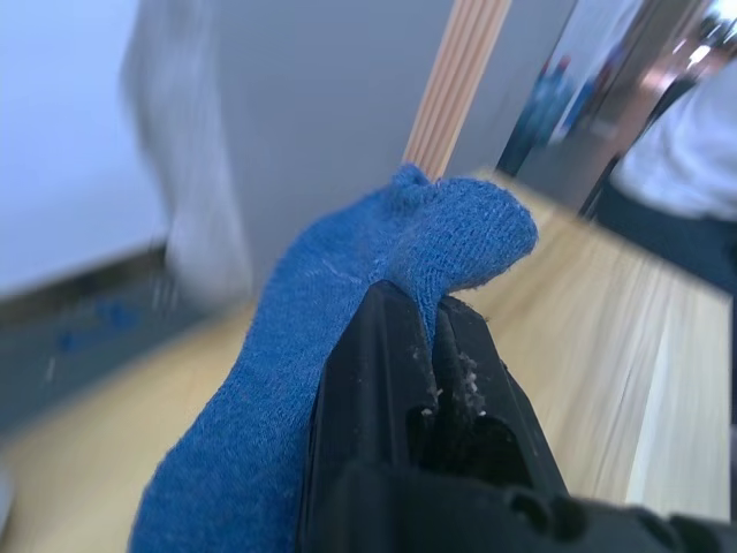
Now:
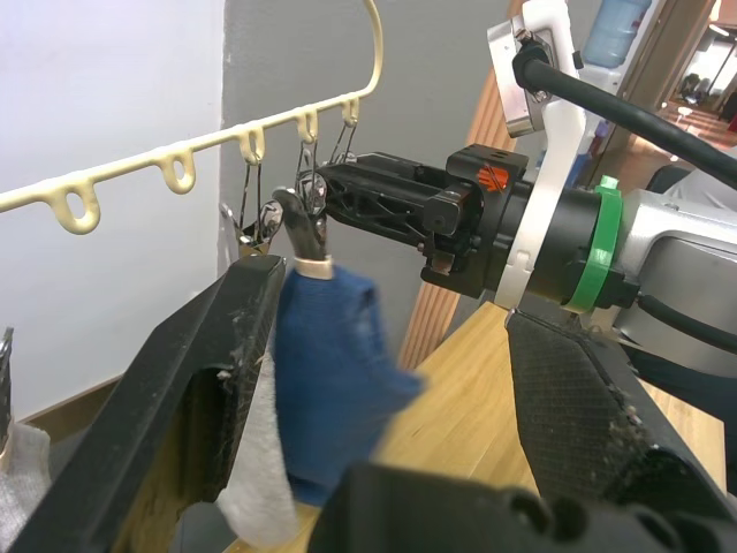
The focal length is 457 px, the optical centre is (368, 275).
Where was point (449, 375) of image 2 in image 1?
hidden
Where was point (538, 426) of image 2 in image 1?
on the gripper
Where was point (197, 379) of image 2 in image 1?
on the gripper
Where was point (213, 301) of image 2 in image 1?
on the gripper
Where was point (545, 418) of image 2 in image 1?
on the gripper
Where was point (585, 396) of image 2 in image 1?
on the gripper
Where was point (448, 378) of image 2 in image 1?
hidden
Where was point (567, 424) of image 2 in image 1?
on the gripper
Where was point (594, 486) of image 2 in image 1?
on the gripper
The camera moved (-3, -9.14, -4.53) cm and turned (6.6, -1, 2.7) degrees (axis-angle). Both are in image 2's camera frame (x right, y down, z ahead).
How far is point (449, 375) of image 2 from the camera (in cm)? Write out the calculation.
In image 1: hidden, so can't triangulate
Estimated depth: about 48.0 cm
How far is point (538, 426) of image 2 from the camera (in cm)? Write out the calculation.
In image 1: it moves with the camera, so can't triangulate
Estimated depth: about 8.3 cm
